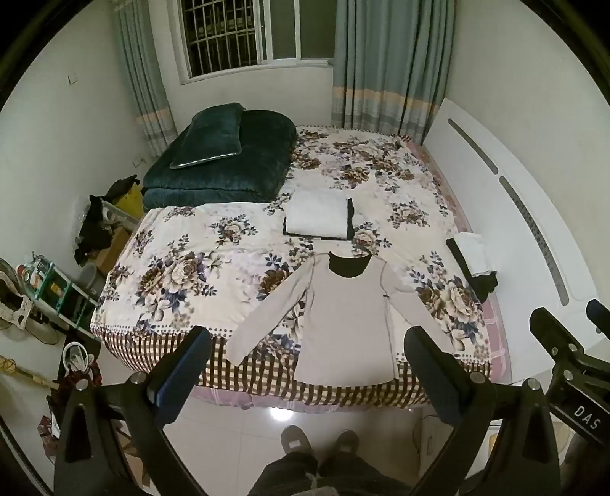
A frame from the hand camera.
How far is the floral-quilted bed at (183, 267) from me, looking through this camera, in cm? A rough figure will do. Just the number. 88
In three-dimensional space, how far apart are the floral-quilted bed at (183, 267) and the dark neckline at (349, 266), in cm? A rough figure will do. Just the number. 68
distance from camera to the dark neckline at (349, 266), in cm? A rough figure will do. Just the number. 90
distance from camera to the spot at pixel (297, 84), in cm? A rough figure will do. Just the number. 151
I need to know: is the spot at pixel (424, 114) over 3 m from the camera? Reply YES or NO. NO
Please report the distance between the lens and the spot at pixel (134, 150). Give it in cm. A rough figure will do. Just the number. 168
